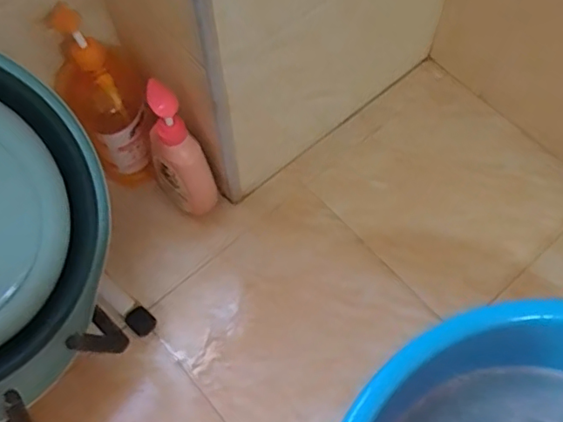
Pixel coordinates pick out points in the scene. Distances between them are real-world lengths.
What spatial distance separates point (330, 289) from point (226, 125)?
10.47 inches

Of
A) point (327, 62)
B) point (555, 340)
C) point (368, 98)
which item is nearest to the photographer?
point (555, 340)

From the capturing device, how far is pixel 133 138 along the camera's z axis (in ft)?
2.56

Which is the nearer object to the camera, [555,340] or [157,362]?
[555,340]

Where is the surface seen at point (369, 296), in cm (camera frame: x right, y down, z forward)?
(11.8, 11.4, 78.9)

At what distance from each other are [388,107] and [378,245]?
0.793 ft

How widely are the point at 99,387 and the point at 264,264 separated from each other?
26.7 centimetres

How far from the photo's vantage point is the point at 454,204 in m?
0.86

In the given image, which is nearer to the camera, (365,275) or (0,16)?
(0,16)

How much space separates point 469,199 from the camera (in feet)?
2.82

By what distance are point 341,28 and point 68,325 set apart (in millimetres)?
461

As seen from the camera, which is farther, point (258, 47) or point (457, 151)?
point (457, 151)

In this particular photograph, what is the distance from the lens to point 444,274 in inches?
31.81

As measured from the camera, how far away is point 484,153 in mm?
901

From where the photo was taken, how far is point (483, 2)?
0.83 meters

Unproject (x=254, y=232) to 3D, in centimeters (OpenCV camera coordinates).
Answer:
(-4.0, 3.1, 84.3)

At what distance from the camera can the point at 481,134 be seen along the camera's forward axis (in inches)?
36.22

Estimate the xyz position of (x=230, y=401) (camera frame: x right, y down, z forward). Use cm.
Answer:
(-6.5, 24.2, 74.6)

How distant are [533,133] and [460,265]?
0.845 feet

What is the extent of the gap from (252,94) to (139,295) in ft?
1.03

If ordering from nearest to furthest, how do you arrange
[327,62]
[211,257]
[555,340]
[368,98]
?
[555,340] → [327,62] → [211,257] → [368,98]

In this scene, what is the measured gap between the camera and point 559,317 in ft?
1.99

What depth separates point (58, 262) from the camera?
0.61 metres
